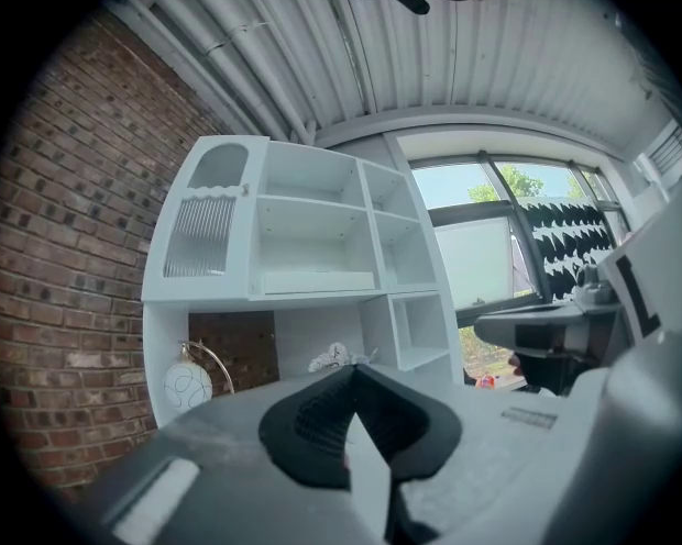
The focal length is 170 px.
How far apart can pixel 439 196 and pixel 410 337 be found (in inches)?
49.81

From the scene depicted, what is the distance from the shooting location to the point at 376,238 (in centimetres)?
56.3

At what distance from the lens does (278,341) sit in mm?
1017

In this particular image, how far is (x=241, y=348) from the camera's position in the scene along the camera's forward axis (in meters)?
0.753

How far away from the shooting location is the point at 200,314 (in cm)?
59.5

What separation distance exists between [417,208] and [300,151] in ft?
1.894

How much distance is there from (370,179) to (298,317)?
90.2cm

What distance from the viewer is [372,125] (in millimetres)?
1130

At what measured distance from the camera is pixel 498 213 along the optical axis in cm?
102.0

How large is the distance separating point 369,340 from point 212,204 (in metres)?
0.690

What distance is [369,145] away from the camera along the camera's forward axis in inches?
48.17

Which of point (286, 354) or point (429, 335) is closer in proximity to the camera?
point (429, 335)

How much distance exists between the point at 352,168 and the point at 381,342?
2.460 ft

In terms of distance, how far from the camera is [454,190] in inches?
49.29

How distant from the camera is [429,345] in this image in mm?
626

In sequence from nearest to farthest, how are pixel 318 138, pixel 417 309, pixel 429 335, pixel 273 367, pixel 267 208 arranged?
1. pixel 267 208
2. pixel 429 335
3. pixel 417 309
4. pixel 273 367
5. pixel 318 138

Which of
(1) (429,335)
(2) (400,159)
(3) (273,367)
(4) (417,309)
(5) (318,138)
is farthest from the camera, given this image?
(5) (318,138)

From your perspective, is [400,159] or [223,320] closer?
[223,320]

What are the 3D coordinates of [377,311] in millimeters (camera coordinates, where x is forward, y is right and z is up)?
(555, 127, -135)

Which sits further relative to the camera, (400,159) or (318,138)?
(318,138)

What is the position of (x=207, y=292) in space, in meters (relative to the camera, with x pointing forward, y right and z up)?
(0.324, -0.307, -0.044)

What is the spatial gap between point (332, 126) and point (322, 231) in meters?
1.270

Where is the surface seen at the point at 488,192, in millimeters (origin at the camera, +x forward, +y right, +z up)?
(1154, 1376, 771)
